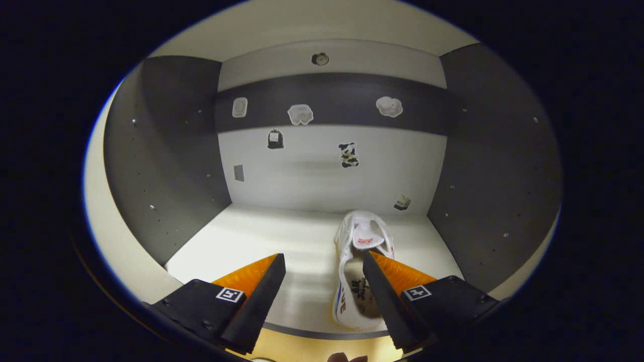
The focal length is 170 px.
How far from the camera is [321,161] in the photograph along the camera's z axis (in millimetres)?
315

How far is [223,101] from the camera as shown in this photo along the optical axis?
0.886 ft

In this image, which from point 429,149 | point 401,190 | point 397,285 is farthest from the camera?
point 401,190

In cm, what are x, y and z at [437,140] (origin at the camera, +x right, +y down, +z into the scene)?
(23.5, -10.3, 25.5)

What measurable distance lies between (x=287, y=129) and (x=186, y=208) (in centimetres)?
27.1

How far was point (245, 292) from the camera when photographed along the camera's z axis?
2.82 inches

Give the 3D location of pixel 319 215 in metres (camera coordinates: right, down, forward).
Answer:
(-0.006, 0.078, 0.349)

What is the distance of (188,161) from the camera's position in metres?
0.23

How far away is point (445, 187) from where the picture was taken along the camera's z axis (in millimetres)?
260

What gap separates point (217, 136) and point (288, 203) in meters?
0.26

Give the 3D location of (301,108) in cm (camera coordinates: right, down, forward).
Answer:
(-4.0, -16.5, 27.2)

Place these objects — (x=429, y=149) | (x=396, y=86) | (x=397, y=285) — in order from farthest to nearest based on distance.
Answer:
(x=429, y=149)
(x=396, y=86)
(x=397, y=285)

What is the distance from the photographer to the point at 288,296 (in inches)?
6.17

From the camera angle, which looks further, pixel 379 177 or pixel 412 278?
pixel 379 177

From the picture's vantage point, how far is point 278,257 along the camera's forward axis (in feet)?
0.45

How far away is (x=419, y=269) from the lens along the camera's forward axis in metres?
0.19

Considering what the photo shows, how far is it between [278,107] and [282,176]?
165 mm

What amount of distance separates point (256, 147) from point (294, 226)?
206 millimetres

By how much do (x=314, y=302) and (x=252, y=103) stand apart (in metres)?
0.40

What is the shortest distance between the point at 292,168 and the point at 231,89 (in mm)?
257

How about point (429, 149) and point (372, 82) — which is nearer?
point (372, 82)

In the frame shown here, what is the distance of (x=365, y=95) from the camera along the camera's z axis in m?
0.25
